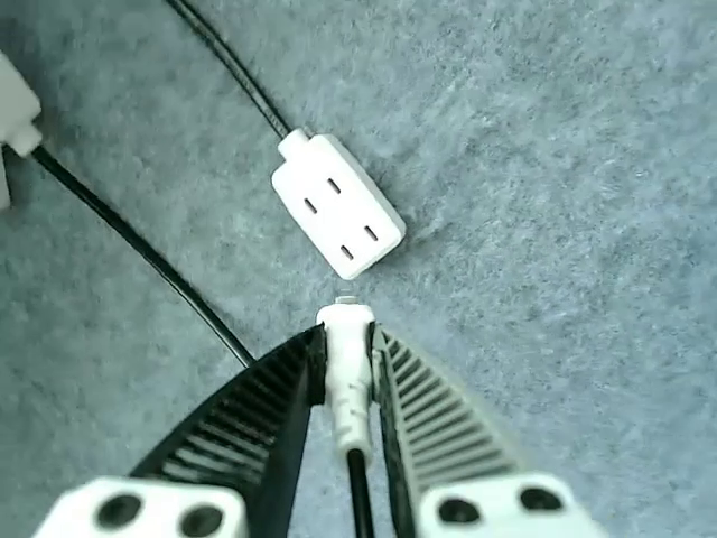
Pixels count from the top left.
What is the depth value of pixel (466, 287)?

around 21.1 cm

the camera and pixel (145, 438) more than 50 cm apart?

no

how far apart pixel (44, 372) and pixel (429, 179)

around 21.1 cm

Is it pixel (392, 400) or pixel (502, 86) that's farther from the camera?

pixel (502, 86)

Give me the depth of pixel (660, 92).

around 18.0 cm

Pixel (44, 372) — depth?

around 25.4 cm

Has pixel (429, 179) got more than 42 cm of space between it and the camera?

no

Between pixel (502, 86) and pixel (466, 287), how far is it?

around 7.9 cm

